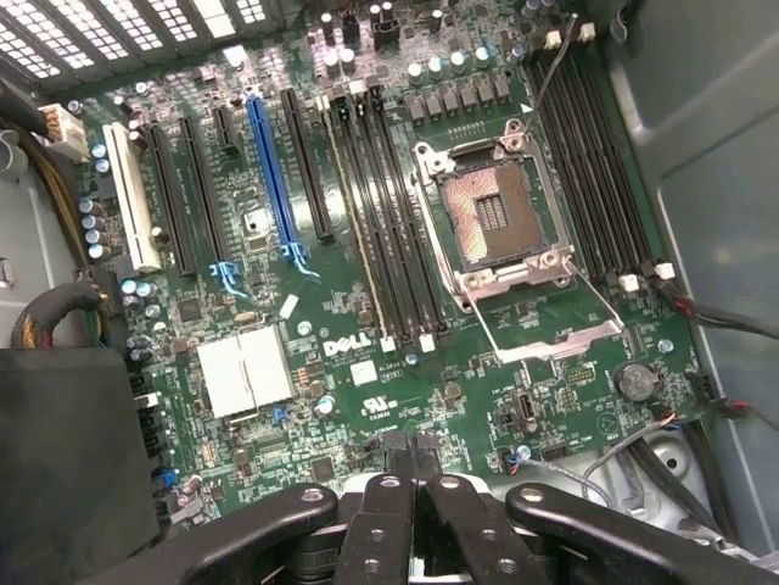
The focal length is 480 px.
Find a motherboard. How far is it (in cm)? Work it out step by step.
Location: (506, 323)
Endpoints: (130, 323), (639, 178)
Apparent size = √((639 - 130)² + (323 - 178)²) = 529 px
Actual size ≈ 30.8 cm
Depth = focal length · actual size / apparent size = 480 · 30.8 / 529 = 27.9 cm
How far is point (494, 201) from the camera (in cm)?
27.7
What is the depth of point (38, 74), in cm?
27.0
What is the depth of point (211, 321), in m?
0.275
